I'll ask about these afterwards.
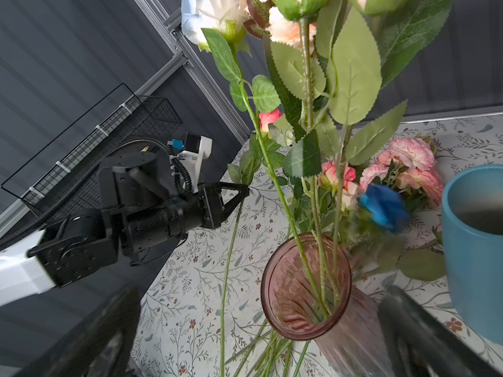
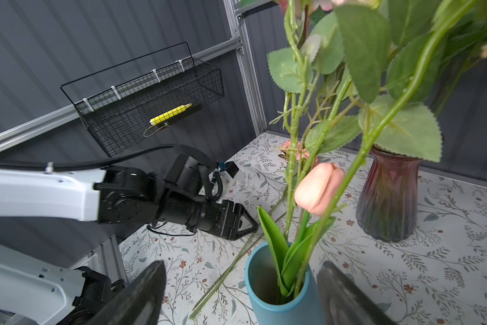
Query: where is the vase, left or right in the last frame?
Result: right
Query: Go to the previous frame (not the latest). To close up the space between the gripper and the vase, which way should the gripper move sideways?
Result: right
